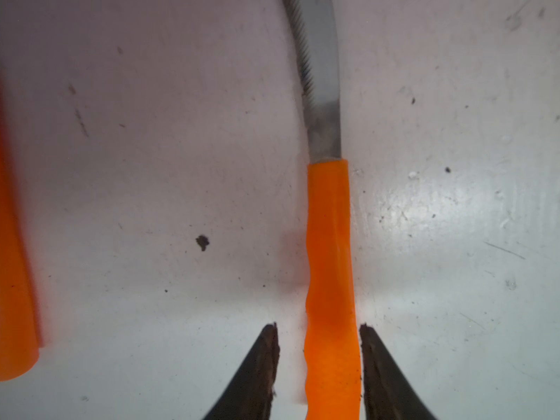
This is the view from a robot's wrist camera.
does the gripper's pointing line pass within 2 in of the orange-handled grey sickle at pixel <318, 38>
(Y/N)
N
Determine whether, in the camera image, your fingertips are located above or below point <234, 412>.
The fingertips appear above point <234, 412> in the camera image.
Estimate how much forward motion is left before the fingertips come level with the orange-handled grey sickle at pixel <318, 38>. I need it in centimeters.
3.5 cm ahead.
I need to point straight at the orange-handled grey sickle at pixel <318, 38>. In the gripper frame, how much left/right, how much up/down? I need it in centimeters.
It's 0.1 cm right and 10.0 cm up.
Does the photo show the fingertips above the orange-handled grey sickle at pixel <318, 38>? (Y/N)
N.
